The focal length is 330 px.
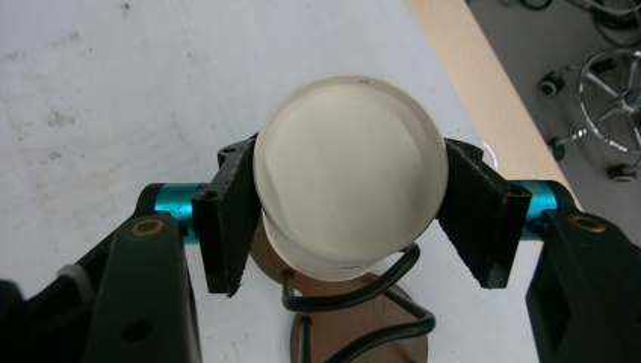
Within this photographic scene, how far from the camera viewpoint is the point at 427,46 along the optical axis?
314 millimetres

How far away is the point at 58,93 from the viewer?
27.5cm

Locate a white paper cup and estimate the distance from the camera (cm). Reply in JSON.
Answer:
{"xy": [348, 197], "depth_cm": 9.7}

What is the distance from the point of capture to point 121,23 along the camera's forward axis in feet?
0.955

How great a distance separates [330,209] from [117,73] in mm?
278

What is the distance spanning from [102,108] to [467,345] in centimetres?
36.5

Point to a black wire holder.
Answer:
(356, 301)

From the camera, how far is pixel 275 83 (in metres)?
0.294

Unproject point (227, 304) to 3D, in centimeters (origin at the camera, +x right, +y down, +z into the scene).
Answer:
(-7.3, 9.8, 25.9)

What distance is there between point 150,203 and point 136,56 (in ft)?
0.863

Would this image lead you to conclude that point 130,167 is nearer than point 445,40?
Yes

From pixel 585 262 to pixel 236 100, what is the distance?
27.2cm

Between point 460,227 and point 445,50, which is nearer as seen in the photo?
point 460,227

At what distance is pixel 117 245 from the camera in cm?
6.4

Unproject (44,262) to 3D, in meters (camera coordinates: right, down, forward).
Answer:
(-0.213, 0.063, 0.252)

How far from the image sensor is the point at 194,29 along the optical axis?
296mm

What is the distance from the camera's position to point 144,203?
82mm

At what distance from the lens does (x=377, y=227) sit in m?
0.095

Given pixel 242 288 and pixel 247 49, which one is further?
pixel 247 49
